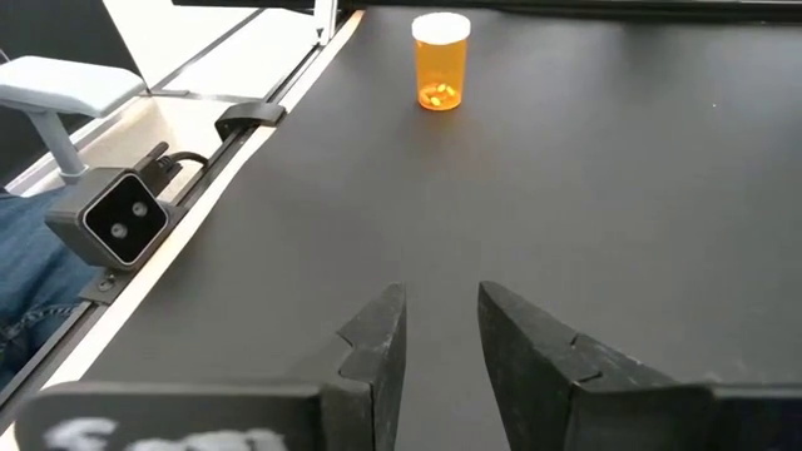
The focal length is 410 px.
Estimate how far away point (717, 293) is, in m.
0.217
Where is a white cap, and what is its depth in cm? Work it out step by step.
Position in the image: (441, 29)
Edges: (412, 28), (469, 28)
Size in the image = 469 - 412 = 57 px
Actual size: about 4.4 cm
Distance from the camera = focal length * actual size / size in the image = 410 * 4.4 / 57 = 31.6 cm
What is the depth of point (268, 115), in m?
0.349
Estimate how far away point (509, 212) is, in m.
0.266
